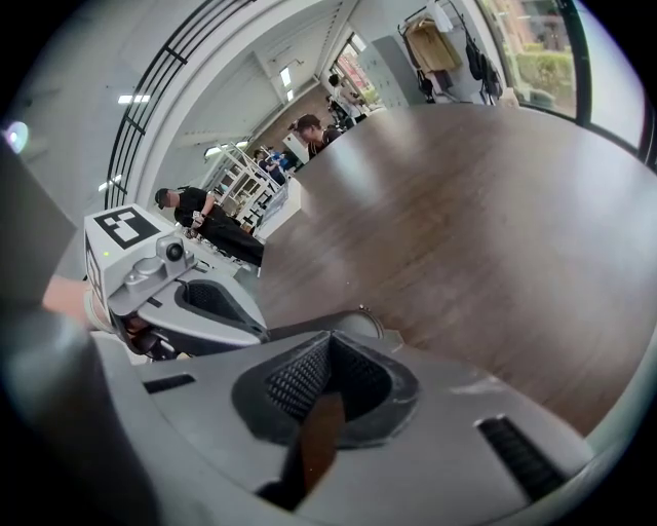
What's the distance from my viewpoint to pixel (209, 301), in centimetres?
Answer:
11.8 cm
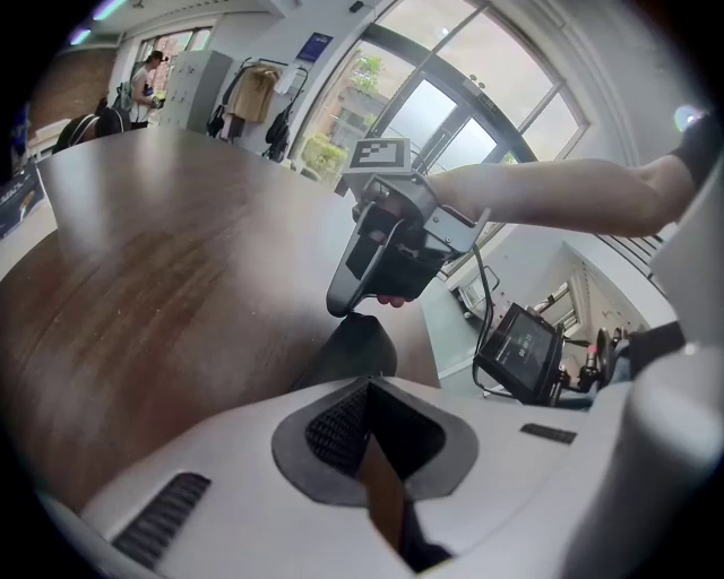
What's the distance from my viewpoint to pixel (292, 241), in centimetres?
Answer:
25.8 cm
